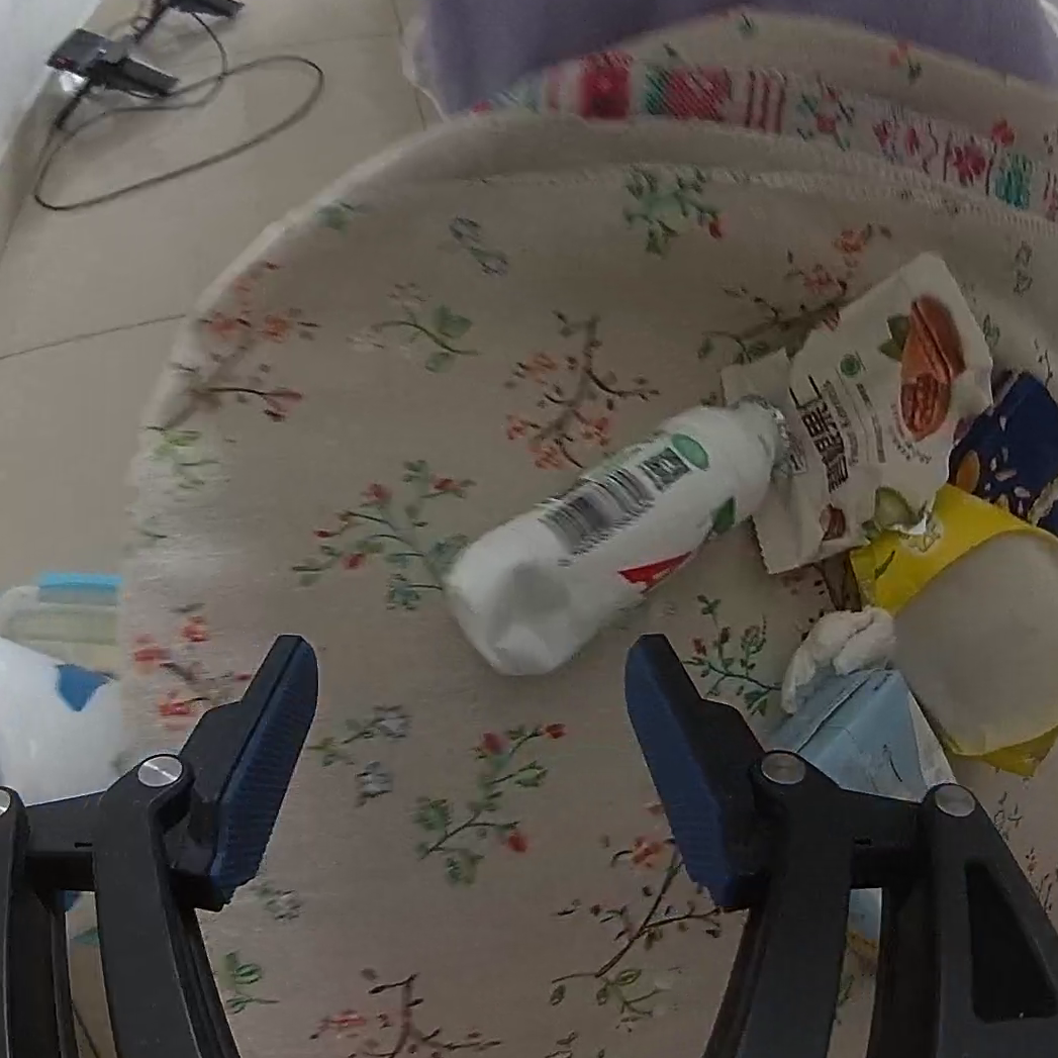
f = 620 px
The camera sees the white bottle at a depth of 15.7 cm.
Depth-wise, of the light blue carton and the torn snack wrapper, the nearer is the light blue carton.
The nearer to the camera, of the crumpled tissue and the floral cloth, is the crumpled tissue.
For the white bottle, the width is 3.6 cm.
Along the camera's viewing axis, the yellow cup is 13.9 cm out.
